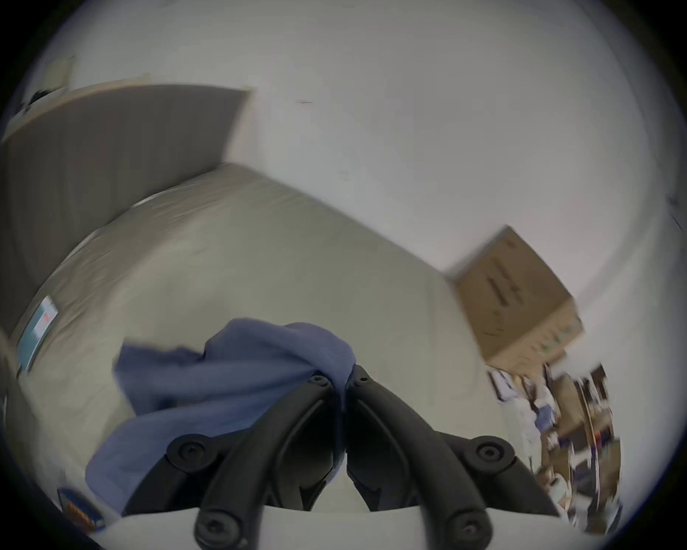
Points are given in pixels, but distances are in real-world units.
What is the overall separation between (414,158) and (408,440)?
101.3 centimetres

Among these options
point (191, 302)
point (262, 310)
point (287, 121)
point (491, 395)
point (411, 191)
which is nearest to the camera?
point (191, 302)

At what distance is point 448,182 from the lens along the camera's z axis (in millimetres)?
869

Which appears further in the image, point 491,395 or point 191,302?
point 491,395

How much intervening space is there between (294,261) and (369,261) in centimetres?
33.5

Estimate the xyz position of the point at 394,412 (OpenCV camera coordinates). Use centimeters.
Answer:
(1.9, 5.0, 6.4)

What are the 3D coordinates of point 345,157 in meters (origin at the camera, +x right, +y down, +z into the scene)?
(0.009, -0.531, 0.853)

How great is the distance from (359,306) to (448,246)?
2.528 ft

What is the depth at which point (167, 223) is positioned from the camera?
437 mm

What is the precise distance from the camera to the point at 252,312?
0.420 metres

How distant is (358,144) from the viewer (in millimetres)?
814

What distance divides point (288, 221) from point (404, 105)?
0.699 metres

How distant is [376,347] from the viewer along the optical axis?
52.9cm

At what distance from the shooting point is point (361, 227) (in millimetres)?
1019

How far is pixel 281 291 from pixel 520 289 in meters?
1.009

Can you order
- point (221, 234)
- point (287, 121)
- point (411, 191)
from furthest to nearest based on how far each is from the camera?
point (411, 191) > point (287, 121) > point (221, 234)

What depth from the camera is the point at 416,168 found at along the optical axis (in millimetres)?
852

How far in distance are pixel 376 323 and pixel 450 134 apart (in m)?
0.871

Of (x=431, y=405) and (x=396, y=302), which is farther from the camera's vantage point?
(x=396, y=302)

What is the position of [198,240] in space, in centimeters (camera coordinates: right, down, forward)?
(-38.0, -9.1, 46.4)

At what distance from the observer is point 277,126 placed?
30.42 inches

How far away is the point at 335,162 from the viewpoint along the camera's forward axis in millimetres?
872
